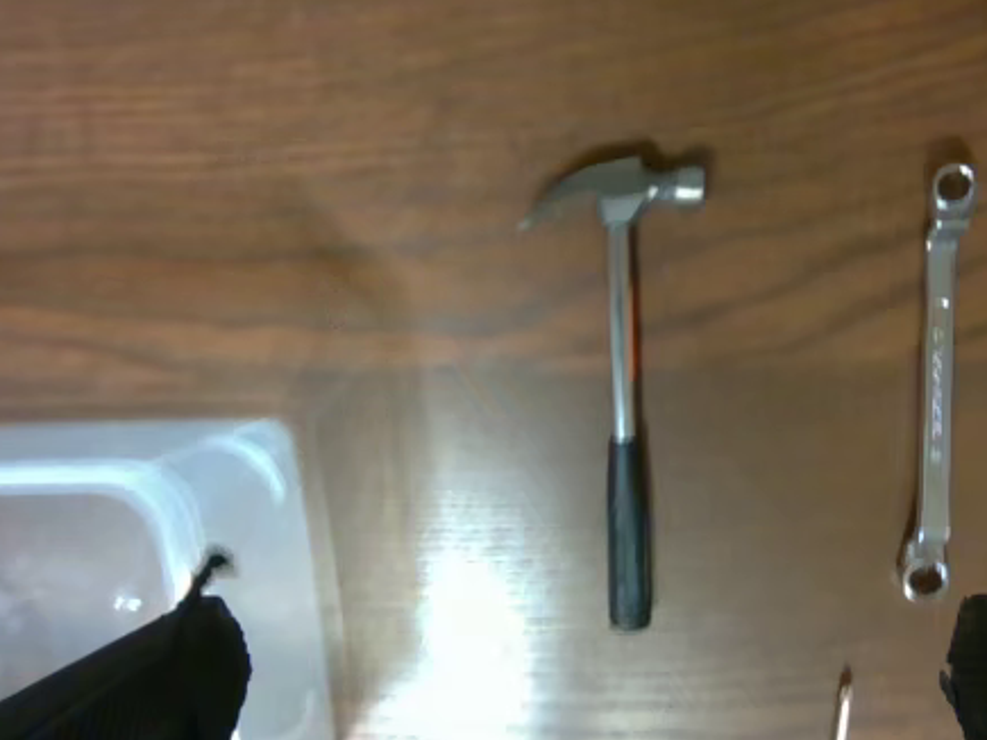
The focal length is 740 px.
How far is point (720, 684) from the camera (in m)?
0.311
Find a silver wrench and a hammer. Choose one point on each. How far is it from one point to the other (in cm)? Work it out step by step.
Silver wrench: pixel (951, 189), depth ≈ 26.0 cm
Hammer: pixel (629, 187), depth ≈ 25.6 cm
Gap in the image plane ≈ 11.5 cm
Depth gap = 26.0 - 25.6 = 0.4 cm
Distance = √(gap in the image plane² + depth gap²) = √(11.5² + 0.4²) = 11.5 cm
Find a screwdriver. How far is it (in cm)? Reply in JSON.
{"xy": [847, 682], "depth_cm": 30.6}
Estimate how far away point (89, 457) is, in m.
0.309
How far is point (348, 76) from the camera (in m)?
0.268
